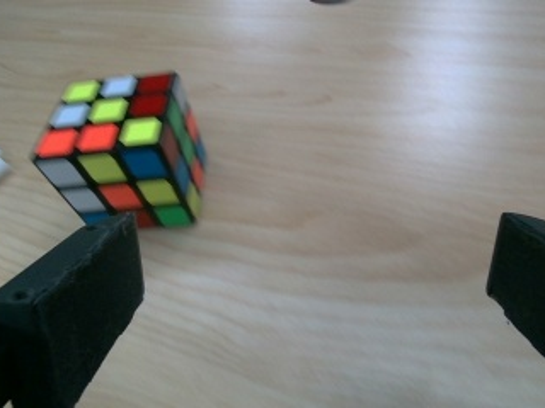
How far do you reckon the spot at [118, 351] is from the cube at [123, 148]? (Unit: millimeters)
Best guess: 86 millimeters.

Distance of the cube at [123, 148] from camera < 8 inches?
yes

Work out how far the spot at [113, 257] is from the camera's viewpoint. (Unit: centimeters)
Looks like 8 centimeters.

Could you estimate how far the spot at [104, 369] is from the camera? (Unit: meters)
Estimated at 0.16 meters.

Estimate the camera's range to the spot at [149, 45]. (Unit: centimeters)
Around 33 centimeters.

